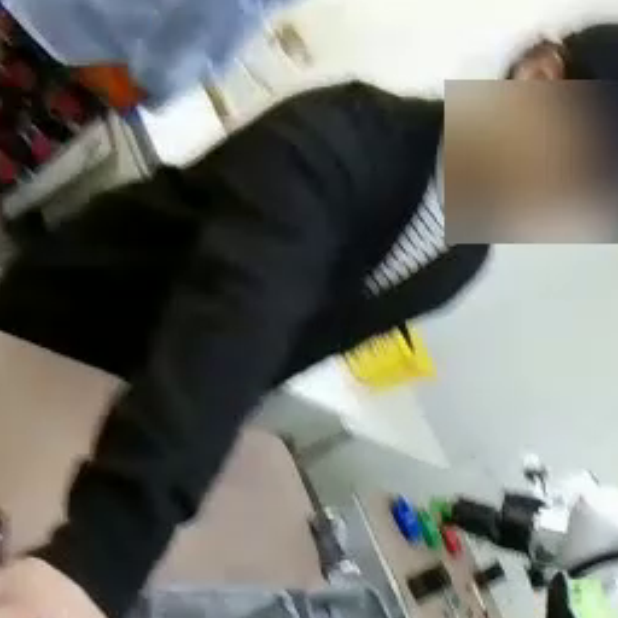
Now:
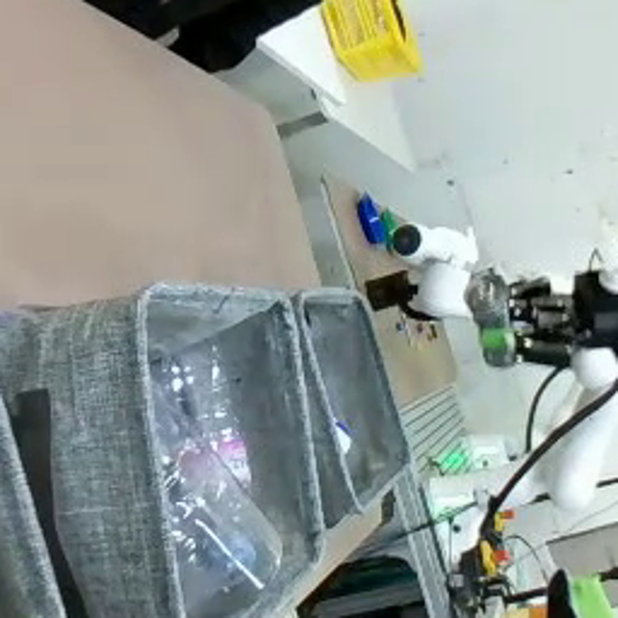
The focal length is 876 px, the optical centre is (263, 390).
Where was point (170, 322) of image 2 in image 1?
[187, 616]
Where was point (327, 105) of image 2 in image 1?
[348, 424]
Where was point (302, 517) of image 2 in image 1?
out of view
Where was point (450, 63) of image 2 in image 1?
[468, 360]
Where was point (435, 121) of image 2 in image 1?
[463, 417]
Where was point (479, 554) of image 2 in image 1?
out of view
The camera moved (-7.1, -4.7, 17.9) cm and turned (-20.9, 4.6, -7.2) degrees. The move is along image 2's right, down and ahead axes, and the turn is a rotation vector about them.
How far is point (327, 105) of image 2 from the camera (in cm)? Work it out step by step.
Match in image 1: (348, 424)
Lens distortion: too large to triangulate
Estimated depth ~ 203.6 cm
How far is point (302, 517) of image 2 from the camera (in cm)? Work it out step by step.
Match in image 1: out of view, so can't triangulate
Estimated depth ~ 71.6 cm
